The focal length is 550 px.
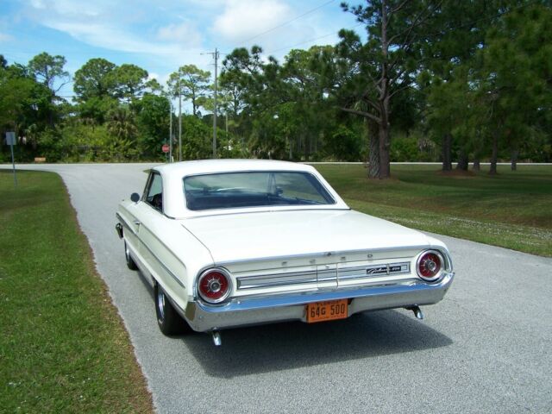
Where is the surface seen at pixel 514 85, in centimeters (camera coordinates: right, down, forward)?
(619, -315, 1434)

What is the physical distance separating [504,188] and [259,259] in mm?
24014

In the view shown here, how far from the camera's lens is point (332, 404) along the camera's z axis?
11.4 ft

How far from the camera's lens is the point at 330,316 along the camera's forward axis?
3.99 metres

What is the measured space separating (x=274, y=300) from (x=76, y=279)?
381 centimetres

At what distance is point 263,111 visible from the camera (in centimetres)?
2547

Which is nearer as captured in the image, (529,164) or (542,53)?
(542,53)

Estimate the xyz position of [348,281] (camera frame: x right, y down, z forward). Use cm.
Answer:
(52, 54, 401)

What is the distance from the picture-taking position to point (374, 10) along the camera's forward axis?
25.8 metres

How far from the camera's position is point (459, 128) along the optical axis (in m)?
15.8

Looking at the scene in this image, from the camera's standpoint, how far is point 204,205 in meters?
5.11

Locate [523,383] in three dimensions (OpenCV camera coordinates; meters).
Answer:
(1.68, 1.20, 3.74)

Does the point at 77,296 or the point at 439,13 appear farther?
the point at 439,13

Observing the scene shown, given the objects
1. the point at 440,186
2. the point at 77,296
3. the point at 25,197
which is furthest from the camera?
the point at 440,186

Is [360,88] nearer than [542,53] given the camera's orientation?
No

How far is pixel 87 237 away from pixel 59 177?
83.6ft

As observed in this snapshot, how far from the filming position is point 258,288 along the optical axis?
3.81 metres

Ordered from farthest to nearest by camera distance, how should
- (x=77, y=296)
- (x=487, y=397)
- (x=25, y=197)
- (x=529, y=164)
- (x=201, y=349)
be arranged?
(x=529, y=164), (x=25, y=197), (x=77, y=296), (x=201, y=349), (x=487, y=397)

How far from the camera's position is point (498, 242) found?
988 centimetres

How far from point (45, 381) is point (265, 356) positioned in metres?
1.58

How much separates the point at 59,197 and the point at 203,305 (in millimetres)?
17129

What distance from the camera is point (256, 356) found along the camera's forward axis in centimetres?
430

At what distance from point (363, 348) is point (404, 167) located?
1880 inches
